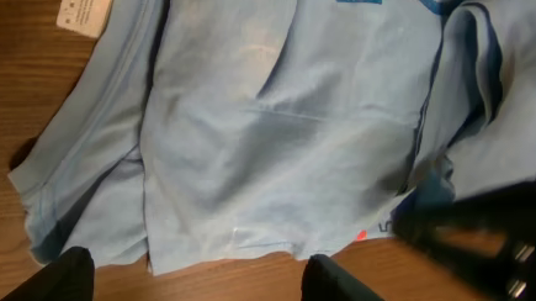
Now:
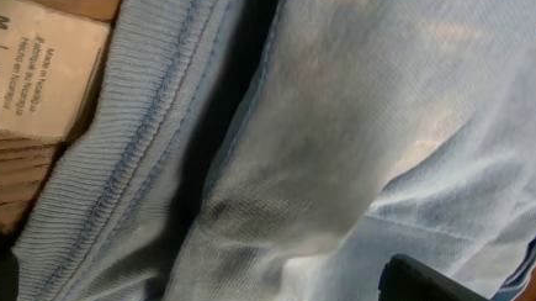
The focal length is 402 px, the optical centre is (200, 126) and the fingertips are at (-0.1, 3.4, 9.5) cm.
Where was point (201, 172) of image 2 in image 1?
[154, 58]
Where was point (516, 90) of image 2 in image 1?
[329, 30]
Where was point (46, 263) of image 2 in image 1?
[87, 102]
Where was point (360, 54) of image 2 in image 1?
out of view
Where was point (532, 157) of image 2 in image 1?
[348, 69]
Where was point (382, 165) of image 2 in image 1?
[224, 50]
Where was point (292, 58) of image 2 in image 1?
[179, 0]
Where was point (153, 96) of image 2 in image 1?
[132, 21]
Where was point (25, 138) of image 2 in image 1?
[83, 36]
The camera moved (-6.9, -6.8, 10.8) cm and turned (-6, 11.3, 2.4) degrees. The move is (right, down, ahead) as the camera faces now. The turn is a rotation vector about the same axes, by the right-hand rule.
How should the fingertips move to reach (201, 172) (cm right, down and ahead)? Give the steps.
In image 1: (154, 58)
Lens distortion: small
Corrected for the turn = (154, 58) rotated by (6, -11.3, -2.4) degrees = (64, 13)
Shift in y = 13 - 172 = -159 px
Pixels from centre = 13 - 126 = -113 px
Depth = (focal length · move down - pixels from centre · move ahead) / shift = (402 · (-6.8) - (-113) · 10.8) / (-159) = (-2733.6 - (-1220.4)) / (-159) = -1513.2 / (-159) = 9.5 cm
Right of the camera = (x - centre x) · depth / focal length = (201 - 200) · 9.5 / 402 = 0.0 cm
Down from the camera = (y - centre y) · depth / focal length = (172 - 126) · 9.5 / 402 = 1.1 cm
Offset = (right, down, depth) - fingertips = (0.0, 1.1, 9.5) - (-0.1, 3.4, 9.5) = (0.1, -2.3, 0.0) cm
Would closing now pinch that exact spot? no
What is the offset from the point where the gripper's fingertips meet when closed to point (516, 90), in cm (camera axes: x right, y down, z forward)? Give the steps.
In image 1: (329, 30)
Lens distortion: small
Corrected for the turn = (329, 30) rotated by (6, -11.3, -2.4) degrees = (243, -15)
Shift in x = 243 - 516 = -273 px
Pixels from centre = 243 - 200 = 43 px
Depth = (focal length · move right - pixels from centre · move ahead) / shift = (402 · (-6.9) - 43 · 10.8) / (-273) = (-2773.8 - 464.4) / (-273) = -3238.2 / (-273) = 11.9 cm
Right of the camera = (x - centre x) · depth / focal length = (516 - 200) · 11.9 / 402 = 9.4 cm
Down from the camera = (y - centre y) · depth / focal length = (90 - 126) · 11.9 / 402 = -1.1 cm
Offset = (right, down, depth) - fingertips = (9.4, -1.1, 11.9) - (-0.1, 3.4, 9.5) = (9.5, -4.5, 2.4) cm
Would closing now pinch that exact spot? no
